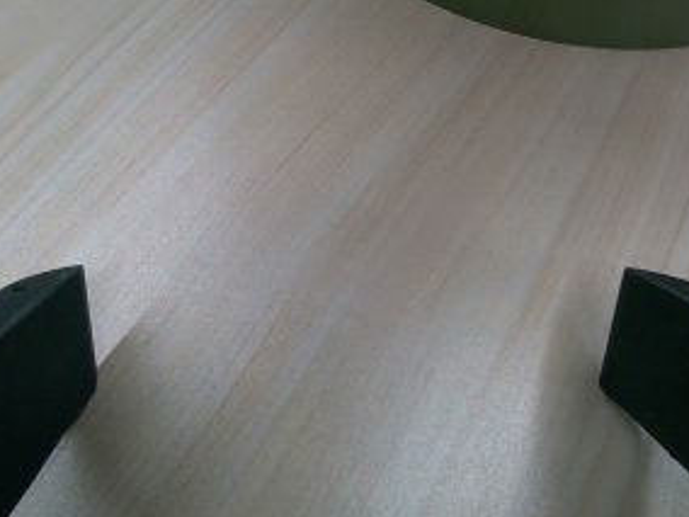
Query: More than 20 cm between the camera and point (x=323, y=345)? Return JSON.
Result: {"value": false}
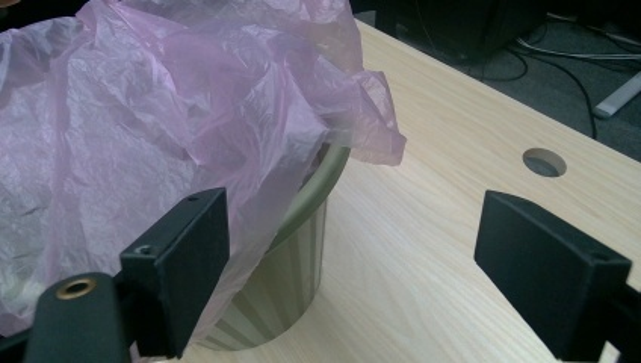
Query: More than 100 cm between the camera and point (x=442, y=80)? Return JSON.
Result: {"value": false}
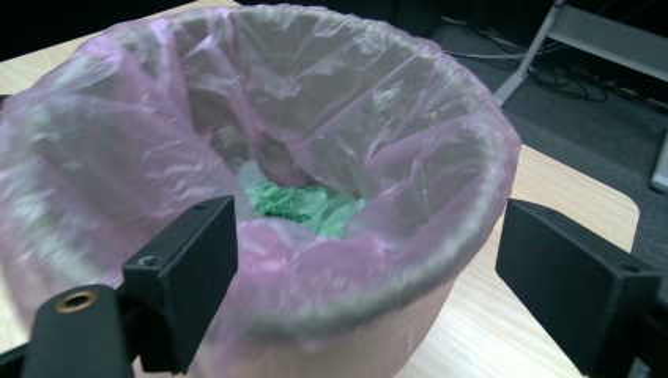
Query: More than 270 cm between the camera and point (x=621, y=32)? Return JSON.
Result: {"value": false}
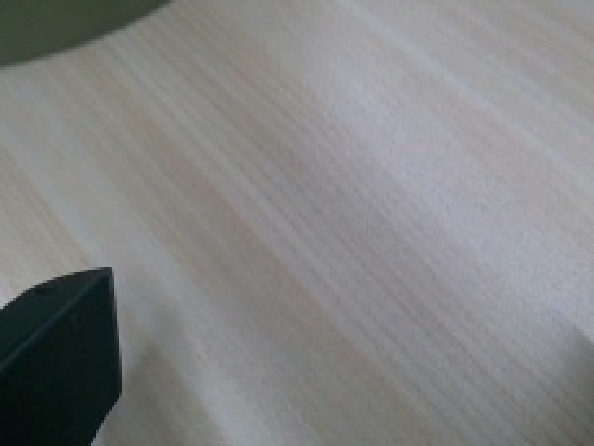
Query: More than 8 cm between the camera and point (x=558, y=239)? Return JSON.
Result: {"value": true}
